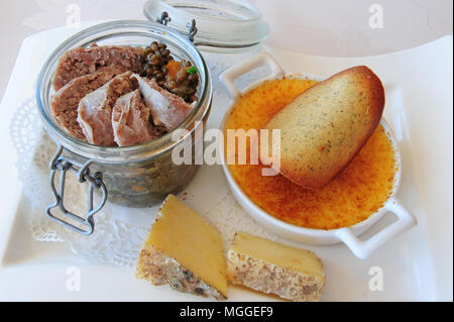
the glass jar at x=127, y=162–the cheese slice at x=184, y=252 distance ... 64 millimetres
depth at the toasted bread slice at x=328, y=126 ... 382 millimetres
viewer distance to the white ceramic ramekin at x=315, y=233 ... 375 millimetres
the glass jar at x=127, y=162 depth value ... 346 millimetres
